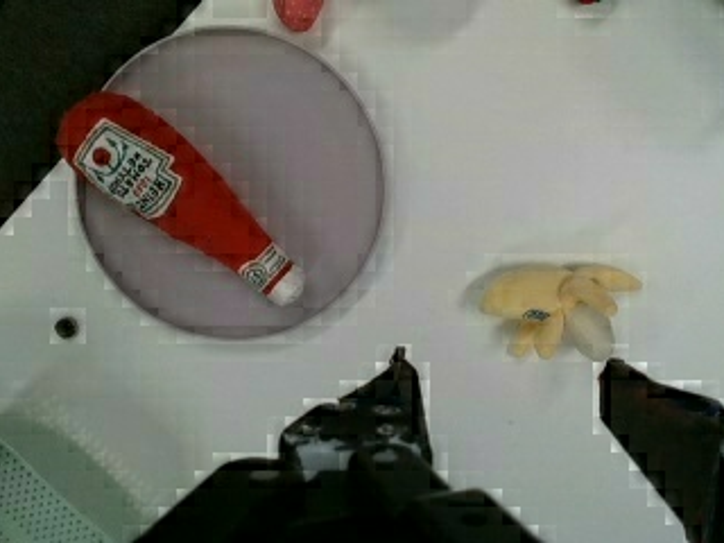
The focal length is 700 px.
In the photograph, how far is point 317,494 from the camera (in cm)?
10.8

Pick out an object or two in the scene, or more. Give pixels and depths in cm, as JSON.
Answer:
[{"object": "banana", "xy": [557, 306], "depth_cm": 56.1}, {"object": "ketchup bottle", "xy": [175, 197], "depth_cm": 50.6}, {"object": "grey plate", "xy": [340, 136], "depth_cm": 57.1}, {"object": "bench", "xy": [702, 204], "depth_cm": 59.0}]

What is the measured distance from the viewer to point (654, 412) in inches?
6.04

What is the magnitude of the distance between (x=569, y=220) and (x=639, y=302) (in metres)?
0.091

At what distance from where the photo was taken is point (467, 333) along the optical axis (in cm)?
58.2

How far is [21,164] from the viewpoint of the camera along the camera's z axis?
134.2 centimetres

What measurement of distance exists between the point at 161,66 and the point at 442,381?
1.132ft

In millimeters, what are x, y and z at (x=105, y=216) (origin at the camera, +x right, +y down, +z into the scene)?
(-205, -44, 565)

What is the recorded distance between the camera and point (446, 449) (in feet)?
1.903

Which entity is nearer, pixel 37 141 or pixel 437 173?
pixel 437 173

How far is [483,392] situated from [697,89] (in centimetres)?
31.7

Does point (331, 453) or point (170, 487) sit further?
point (170, 487)

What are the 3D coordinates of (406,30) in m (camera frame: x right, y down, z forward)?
(0.037, -0.204, 0.589)

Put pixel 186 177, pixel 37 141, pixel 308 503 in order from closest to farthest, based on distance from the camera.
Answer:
1. pixel 308 503
2. pixel 186 177
3. pixel 37 141

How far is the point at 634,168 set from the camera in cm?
58.9

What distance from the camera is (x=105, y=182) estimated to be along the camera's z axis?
50.4 cm

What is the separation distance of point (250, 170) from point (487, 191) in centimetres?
19.8

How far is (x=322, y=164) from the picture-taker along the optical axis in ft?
1.870
